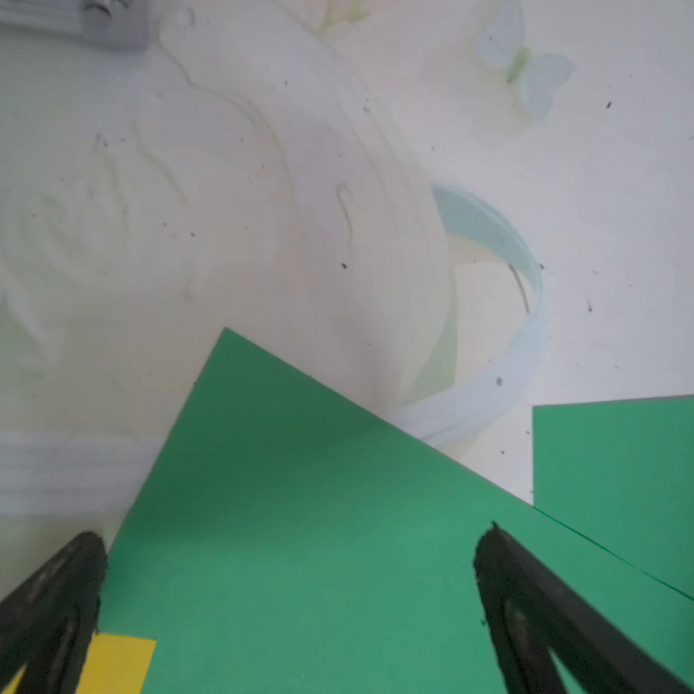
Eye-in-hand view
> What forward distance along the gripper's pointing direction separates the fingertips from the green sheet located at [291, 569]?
0.3 in.
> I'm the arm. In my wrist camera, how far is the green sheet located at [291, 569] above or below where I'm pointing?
Down 0.7 in.
